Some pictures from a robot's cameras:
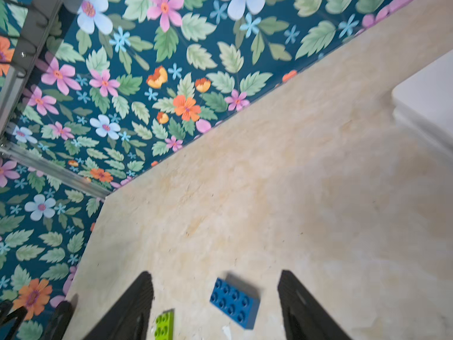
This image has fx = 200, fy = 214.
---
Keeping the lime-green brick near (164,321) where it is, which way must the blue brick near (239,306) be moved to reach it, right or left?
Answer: Left.
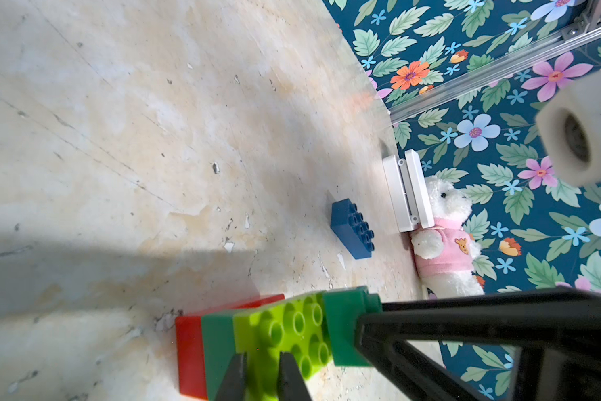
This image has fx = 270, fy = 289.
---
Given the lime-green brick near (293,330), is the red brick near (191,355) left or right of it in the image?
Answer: Left.
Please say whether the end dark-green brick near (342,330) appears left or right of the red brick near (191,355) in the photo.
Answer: Right.
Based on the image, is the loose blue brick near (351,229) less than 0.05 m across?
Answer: Yes.
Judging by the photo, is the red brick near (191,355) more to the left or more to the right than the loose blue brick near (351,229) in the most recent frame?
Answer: Left.
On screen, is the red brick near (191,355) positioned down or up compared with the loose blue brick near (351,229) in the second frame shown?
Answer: Down.
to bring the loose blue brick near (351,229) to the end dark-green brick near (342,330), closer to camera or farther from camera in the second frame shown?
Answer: Closer.
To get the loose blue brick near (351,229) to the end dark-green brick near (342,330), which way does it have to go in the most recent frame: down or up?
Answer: Down.
